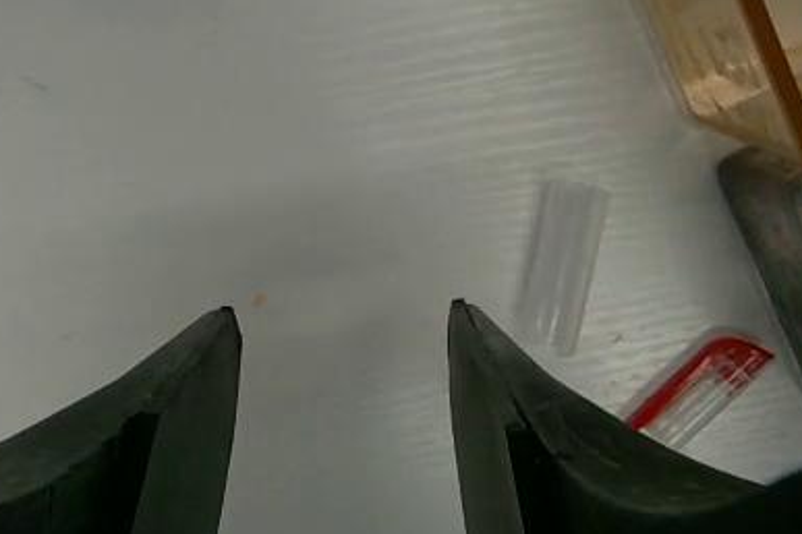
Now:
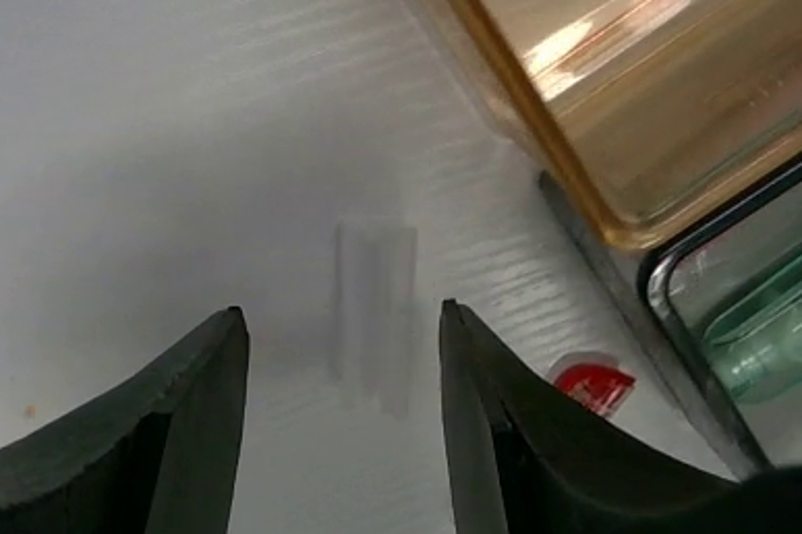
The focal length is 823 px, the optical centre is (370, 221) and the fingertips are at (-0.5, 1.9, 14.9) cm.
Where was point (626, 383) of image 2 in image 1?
[766, 358]
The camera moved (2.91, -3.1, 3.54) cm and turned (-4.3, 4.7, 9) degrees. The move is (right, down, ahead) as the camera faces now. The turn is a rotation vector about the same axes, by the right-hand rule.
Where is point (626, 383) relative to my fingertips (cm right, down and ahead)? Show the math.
Same point in image 1: (766, 358)
Lens distortion: small
Without the rotation = (766, 358) rotated by (4.3, -4.7, -9) degrees = (695, 236)
Shift in y = 236 - 383 = -147 px
Pixels from centre = 236 - 221 = 15 px
Depth = (focal length * move down - pixels from centre * move ahead) / shift = (823 * (-3.1) - 15 * 3.54) / (-147) = (-2551.3 - 53.1) / (-147) = -2604.4 / (-147) = 17.7 cm
Right of the camera = (x - centre x) * depth / focal length = (626 - 370) * 17.7 / 823 = 5.5 cm
Down from the camera = (y - centre y) * depth / focal length = (383 - 221) * 17.7 / 823 = 3.5 cm
From the fingertips = (right, down, depth) - fingertips = (5.5, 3.5, 17.7) - (-0.5, 1.9, 14.9) = (6.0, 1.6, 2.8) cm
Between the fingers? no
